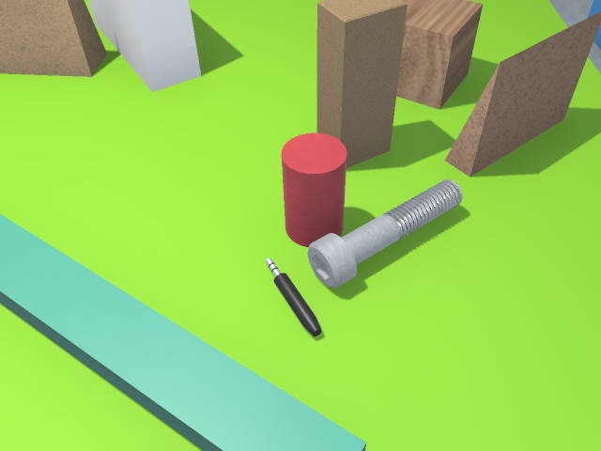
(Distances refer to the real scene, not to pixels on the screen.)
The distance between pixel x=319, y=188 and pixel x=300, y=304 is 5.6 cm.
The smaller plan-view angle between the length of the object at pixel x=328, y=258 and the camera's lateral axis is 36 degrees.
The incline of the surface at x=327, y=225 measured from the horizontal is 90 degrees.
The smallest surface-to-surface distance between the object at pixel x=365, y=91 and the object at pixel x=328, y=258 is 5.1 cm.
